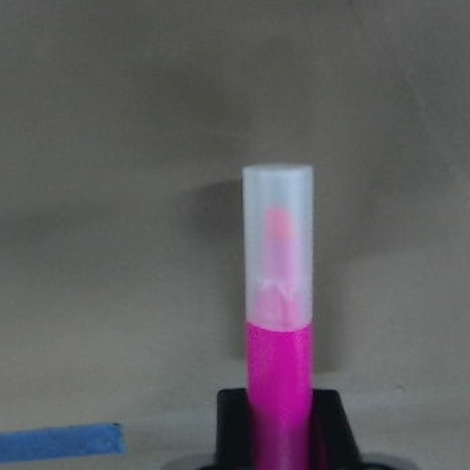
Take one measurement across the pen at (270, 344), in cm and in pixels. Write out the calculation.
Actual size ≈ 1.4 cm
Edge pixels: (248, 344), (310, 344)
Apparent size = 310 - 248 = 62 px
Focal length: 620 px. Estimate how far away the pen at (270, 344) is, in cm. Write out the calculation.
Depth = focal length · actual size / apparent size = 620 · 1.4 / 62 = 14.0 cm
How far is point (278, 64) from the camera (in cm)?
15.2
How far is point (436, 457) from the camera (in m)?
0.173
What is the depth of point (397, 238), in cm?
15.9
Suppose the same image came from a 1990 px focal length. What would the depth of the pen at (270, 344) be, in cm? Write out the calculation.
Depth = focal length · actual size / apparent size = 1990 · 1.4 / 62 = 44.9 cm
